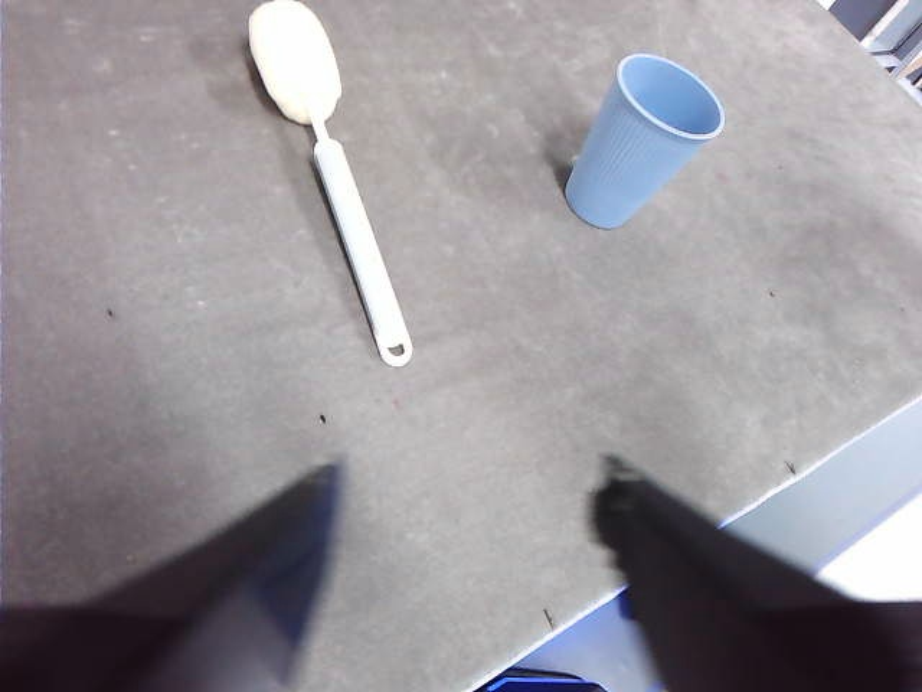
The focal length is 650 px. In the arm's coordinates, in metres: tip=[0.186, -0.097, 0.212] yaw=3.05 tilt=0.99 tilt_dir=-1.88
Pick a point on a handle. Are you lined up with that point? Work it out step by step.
Handle: at (392, 338)
Going straight down, the gripper lands at: (330, 657)
Gap right in the picture: about 0.014 m
Gap up in the picture: about 0.171 m
Picture right, in the arm's axes = (cos(yaw), sin(yaw)) = (cos(3.05), sin(3.05)) = (-0.996, 0.091)
Picture up, in the arm's axes = (-sin(yaw), cos(yaw)) = (-0.091, -0.996)
Move = gap right * picture right + gap up * picture up = 0.014 * (-0.996, 0.091) + 0.171 * (-0.091, -0.996) = (-0.030, -0.169) m
Goal = tip + move = (0.186, -0.097) + (-0.030, -0.169) = (0.156, -0.266) m
Distance to move = sqrt((-0.030)^2 + (-0.169)^2) = 0.172 m
Lined up (within 0.02 m)? 0.172 >= 0.02, so no
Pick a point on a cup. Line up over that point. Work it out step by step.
Cup: at (620, 154)
Going straight down, the gripper lands at: (330, 657)
Gap right in the picture: about 0.150 m
Gap up in the picture: about 0.310 m
Picture right, in the arm's axes = (cos(yaw), sin(yaw)) = (cos(3.05), sin(3.05)) = (-0.996, 0.091)
Picture up, in the arm's axes = (-sin(yaw), cos(yaw)) = (-0.091, -0.996)
Move = gap right * picture right + gap up * picture up = 0.150 * (-0.996, 0.091) + 0.310 * (-0.091, -0.996) = (-0.178, -0.295) m
Goal = tip + move = (0.186, -0.097) + (-0.178, -0.295) = (0.008, -0.392) m
Distance to move = sqrt((-0.178)^2 + (-0.295)^2) = 0.345 m
Lined up before the move (within 0.02 m)? 0.345 >= 0.02, so no
